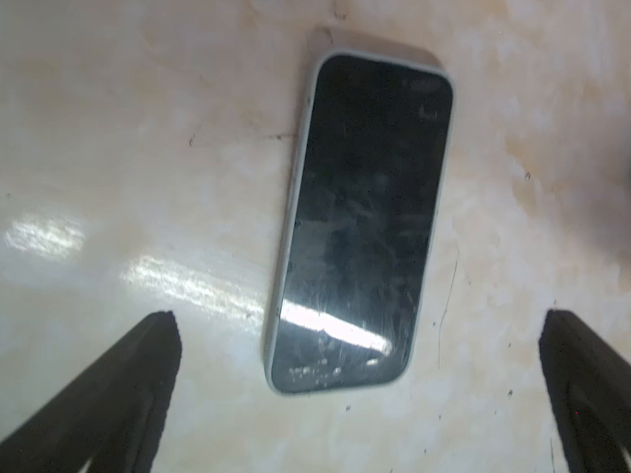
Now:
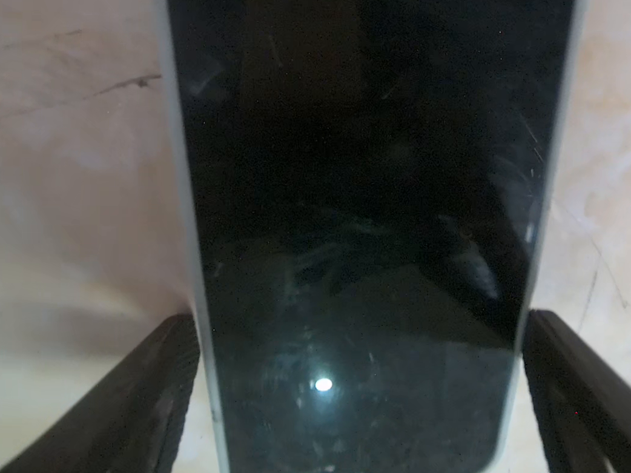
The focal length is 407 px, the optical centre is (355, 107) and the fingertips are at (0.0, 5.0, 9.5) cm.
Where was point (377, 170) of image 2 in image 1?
[372, 185]
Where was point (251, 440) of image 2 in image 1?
[288, 336]
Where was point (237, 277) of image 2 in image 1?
[308, 226]
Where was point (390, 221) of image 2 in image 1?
[374, 210]
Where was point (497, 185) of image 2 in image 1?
[418, 199]
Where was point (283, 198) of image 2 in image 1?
[334, 193]
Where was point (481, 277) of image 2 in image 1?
[409, 246]
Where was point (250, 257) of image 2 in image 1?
[314, 221]
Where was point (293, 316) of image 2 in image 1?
[324, 258]
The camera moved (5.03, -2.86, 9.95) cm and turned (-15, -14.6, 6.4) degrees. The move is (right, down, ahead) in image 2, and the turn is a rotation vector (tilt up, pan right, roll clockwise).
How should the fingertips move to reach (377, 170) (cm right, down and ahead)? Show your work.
Same point in image 1: (372, 185)
Lens distortion: small
Corrected for the turn = (372, 185) rotated by (15, 14.6, -6.4) degrees = (482, 70)
Parallax in x = 482 − 377 = 105 px
Pixels from centre = 482 − 355 = 127 px
Depth = (focal length × move right − pixels from centre × move ahead) ÷ parallax = (407 × 5.03 − 127 × 9.95) ÷ 105 = (2047.21 − 1263.65) ÷ 105 = 783.56 ÷ 105 = 7.5 cm
Right of the camera = (x − centre x) × depth ÷ focal length = (377 − 355) × 7.5 ÷ 407 = 0.4 cm
Down from the camera = (y − centre y) × depth ÷ focal length = (170 − 107) × 7.5 ÷ 407 = 1.2 cm
Offset = (right, down, depth) − fingertips = (0.4, 1.2, 7.5) − (0.0, 5.0, 9.5) = (0.4, -3.8, -2.0) cm
Is that point where the fingertips would close? no
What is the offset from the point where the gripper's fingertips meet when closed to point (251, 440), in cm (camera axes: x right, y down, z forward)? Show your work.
Same point in image 1: (288, 336)
Lens distortion: small
Corrected for the turn = (288, 336) rotated by (15, 14.6, -6.4) degrees = (412, 211)
Parallax in y = 211 − 440 = -229 px
Pixels from centre = 211 − 107 = 104 px
Depth = (focal length × move down − pixels from centre × move ahead) ÷ parallax = (407 × (-2.86) − 104 × 9.95) ÷ (-229) = (-1164.02 − 1034.8) ÷ (-229) = -2198.82 ÷ (-229) = 9.6 cm
Right of the camera ≈ -2.4 cm
Down from the camera ≈ 7.3 cm
Offset = (right, down, depth) − fingertips = (-2.4, 7.3, 9.6) − (0.0, 5.0, 9.5) = (-2.4, 2.3, 0.1) cm
Is that point where the fingertips would close? no
